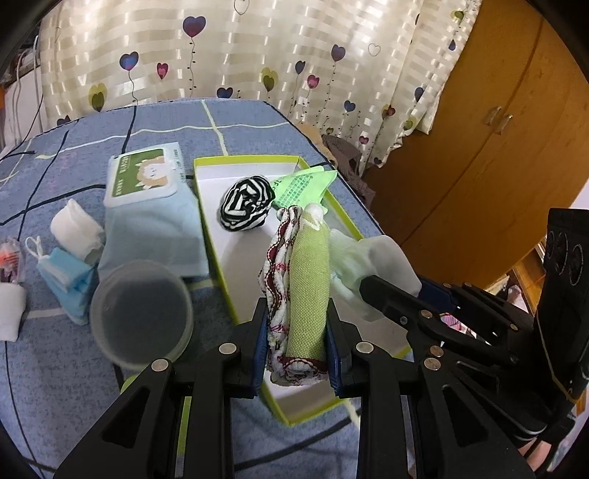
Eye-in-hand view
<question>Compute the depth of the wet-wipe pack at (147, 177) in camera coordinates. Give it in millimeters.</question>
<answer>152</answer>
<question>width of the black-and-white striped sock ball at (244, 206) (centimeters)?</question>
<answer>5.4</answer>
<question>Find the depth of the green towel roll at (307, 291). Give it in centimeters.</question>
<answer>10.6</answer>
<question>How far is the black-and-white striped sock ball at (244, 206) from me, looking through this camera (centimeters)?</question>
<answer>22.7</answer>
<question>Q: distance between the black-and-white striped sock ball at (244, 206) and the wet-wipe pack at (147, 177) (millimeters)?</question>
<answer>104</answer>
